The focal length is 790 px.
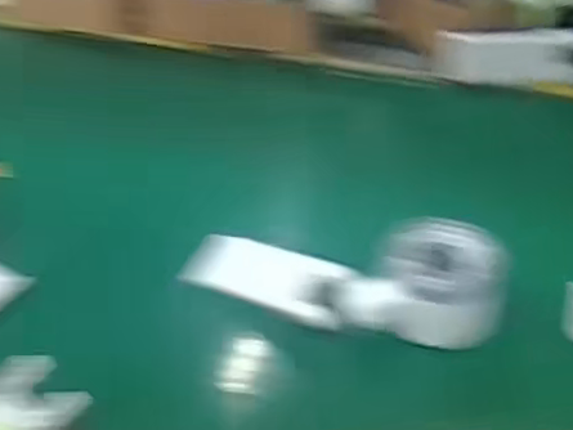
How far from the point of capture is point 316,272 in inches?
18.66

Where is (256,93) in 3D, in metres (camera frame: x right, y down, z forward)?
(-0.027, -0.110, 0.729)

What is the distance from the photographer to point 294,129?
72.1 cm

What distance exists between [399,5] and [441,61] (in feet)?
0.20

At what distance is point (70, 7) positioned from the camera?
77.3 centimetres

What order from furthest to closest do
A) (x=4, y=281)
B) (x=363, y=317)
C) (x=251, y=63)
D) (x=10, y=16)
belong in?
(x=10, y=16) > (x=251, y=63) > (x=4, y=281) > (x=363, y=317)

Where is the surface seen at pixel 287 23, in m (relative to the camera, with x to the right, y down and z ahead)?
(0.001, -0.165, 0.698)

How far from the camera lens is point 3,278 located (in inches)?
21.19

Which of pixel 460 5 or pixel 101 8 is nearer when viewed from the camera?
pixel 460 5

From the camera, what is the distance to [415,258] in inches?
17.84

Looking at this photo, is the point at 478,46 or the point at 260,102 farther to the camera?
the point at 260,102

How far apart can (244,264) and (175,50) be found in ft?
1.05

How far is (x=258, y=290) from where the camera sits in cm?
47.1

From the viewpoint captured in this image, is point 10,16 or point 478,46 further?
point 10,16

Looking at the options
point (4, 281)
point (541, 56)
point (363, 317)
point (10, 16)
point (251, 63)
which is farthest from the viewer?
point (10, 16)

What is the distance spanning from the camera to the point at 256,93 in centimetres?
72.9

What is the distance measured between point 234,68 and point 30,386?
0.40 m

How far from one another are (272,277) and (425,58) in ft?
0.95

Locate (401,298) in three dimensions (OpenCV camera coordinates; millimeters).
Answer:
(65, 47, 447)

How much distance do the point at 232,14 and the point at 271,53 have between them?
0.05m

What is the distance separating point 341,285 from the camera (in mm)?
461

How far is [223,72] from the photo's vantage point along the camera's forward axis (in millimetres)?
737

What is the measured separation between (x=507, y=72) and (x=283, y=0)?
0.20 meters
